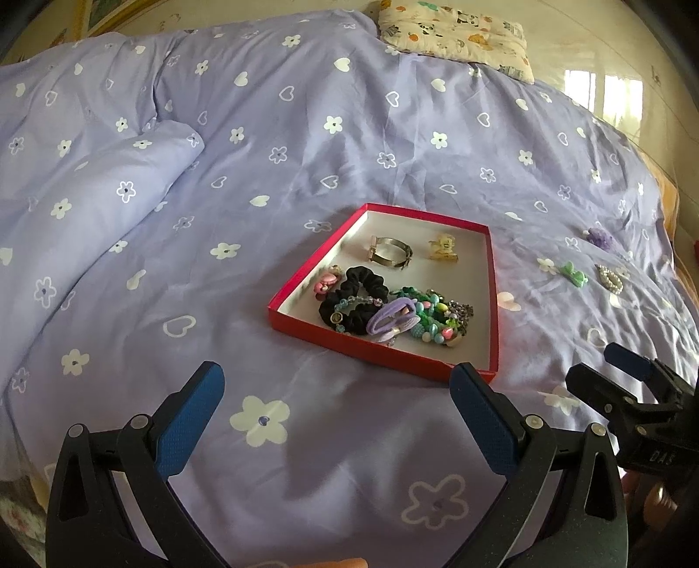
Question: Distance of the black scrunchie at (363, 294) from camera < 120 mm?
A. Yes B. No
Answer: B

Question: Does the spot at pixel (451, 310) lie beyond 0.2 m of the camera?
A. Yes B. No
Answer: A

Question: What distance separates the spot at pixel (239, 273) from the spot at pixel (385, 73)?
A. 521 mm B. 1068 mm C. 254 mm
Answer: A

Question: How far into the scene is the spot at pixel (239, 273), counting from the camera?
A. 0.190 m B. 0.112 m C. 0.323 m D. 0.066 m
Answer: C

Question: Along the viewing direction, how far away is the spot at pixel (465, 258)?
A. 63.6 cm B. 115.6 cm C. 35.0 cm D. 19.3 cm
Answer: C

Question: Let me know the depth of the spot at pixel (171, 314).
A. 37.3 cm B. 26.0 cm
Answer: B

